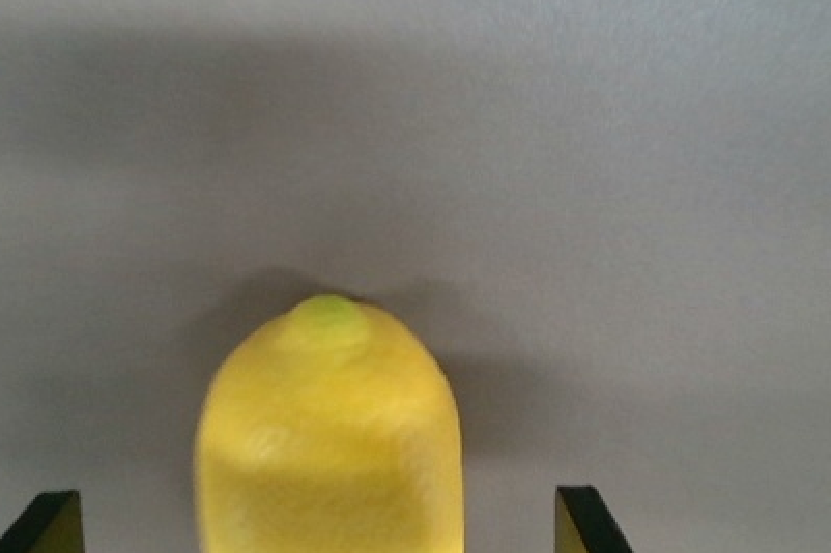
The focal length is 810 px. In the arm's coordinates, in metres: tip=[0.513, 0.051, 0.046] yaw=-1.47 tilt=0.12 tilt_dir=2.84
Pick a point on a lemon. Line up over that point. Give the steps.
Lemon: pixel (330, 487)
Going straight down, the gripper lands at: (319, 502)
Offset right in the picture ≈ 0.002 m
Offset up in the picture ≈ 0.004 m
Picture right, in the arm's axes = (cos(yaw), sin(yaw)) = (cos(-1.47), sin(-1.47)) = (0.101, -0.995)
Picture up, in the arm's axes = (-sin(yaw), cos(yaw)) = (0.995, 0.101)
Move = offset right · picture right + offset up · picture up = 0.002 · (0.101, -0.995) + 0.004 · (0.995, 0.101) = (0.004, -0.002) m
Target = tip + move = (0.513, 0.051) + (0.004, -0.002) = (0.517, 0.049) m
Length of the move = √(0.004² + (-0.002)²) = 0.004 m
Lined up before moving (within 0.02 m)? 0.004 < 0.02, so yes
